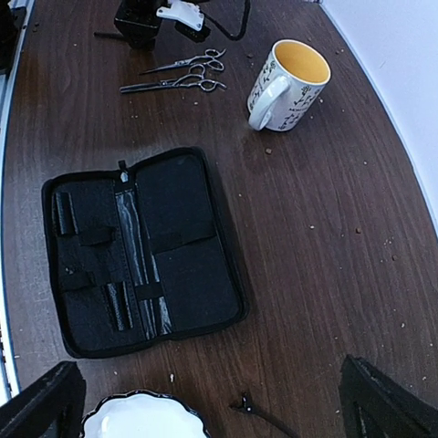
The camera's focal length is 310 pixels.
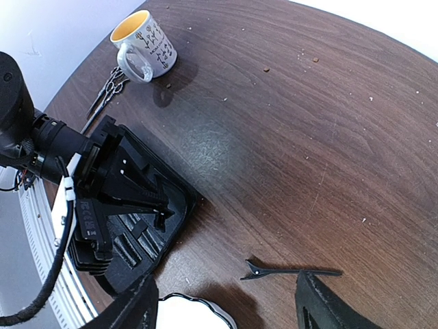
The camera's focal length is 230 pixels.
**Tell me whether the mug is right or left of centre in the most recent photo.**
left

